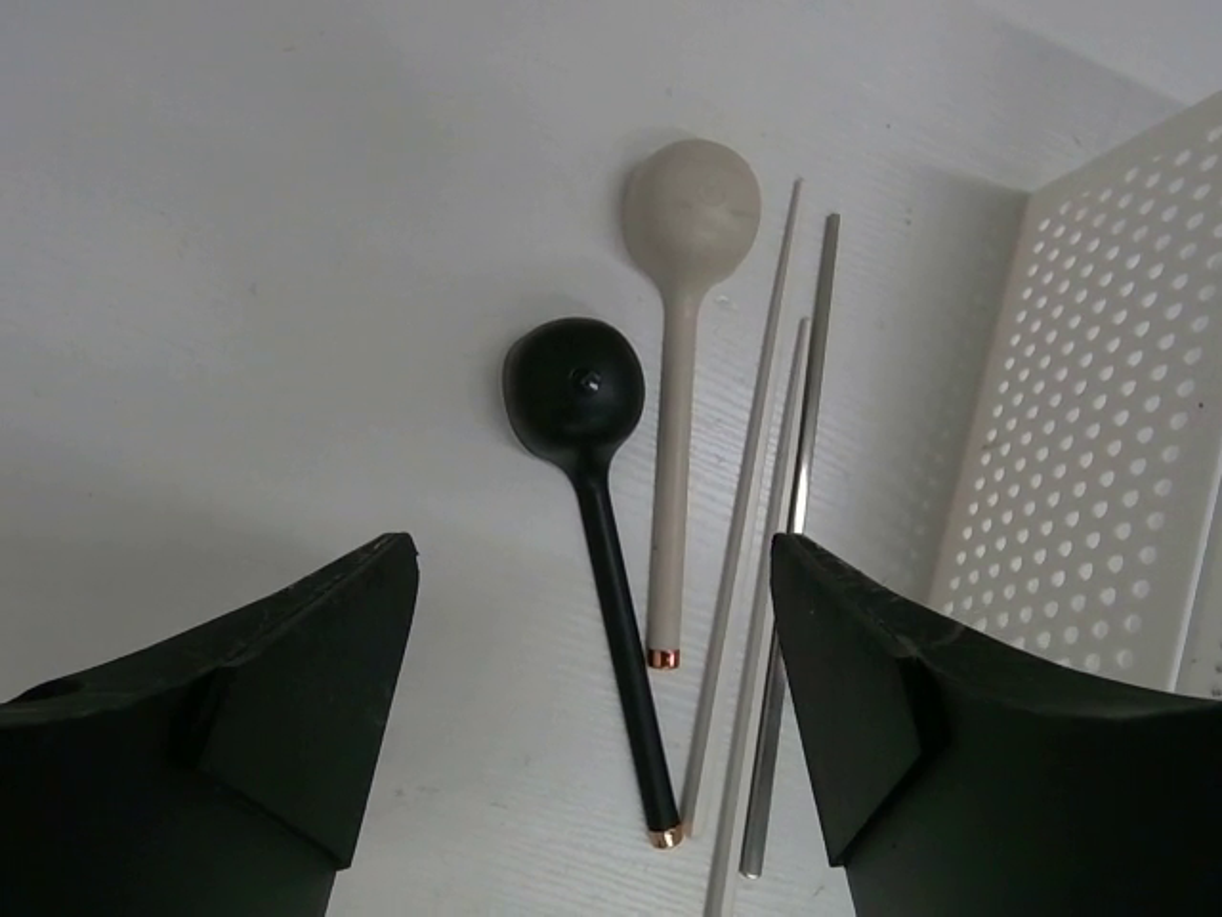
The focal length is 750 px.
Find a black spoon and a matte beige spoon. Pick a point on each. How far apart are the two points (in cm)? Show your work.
Black spoon: pixel (575, 381), depth ~ 22.8 cm
Matte beige spoon: pixel (694, 195), depth ~ 23.8 cm
Gap in the image plane ~ 7.1 cm
Depth gap = 23.8 - 22.8 = 1.0 cm
Total distance = sqrt(gap in the image plane**2 + depth gap**2) = sqrt(7.1**2 + 1.0**2) = 7.2 cm
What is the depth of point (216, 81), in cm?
23.4
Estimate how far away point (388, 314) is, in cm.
24.1
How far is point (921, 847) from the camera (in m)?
0.078
